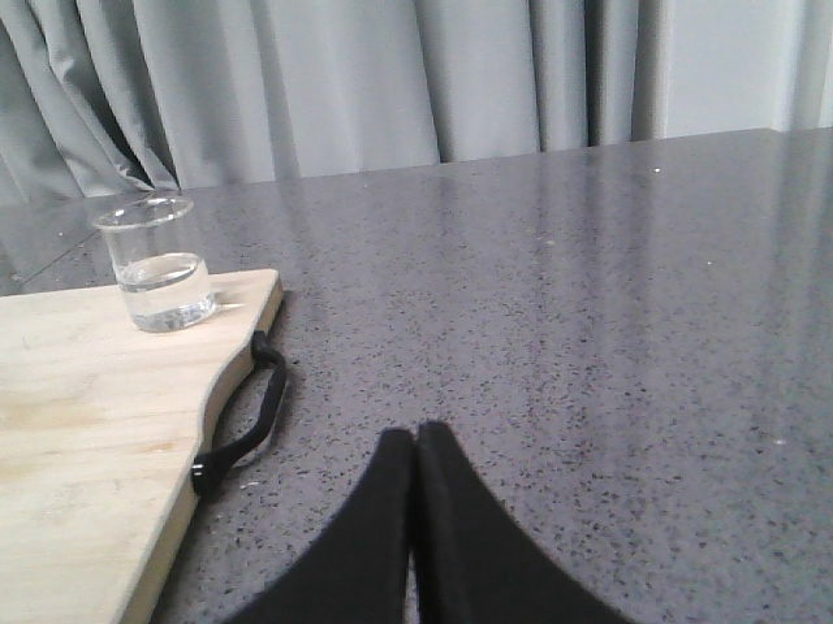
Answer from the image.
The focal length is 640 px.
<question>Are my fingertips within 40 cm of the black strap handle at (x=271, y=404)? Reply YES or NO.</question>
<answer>YES</answer>
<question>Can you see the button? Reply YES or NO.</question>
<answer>NO</answer>
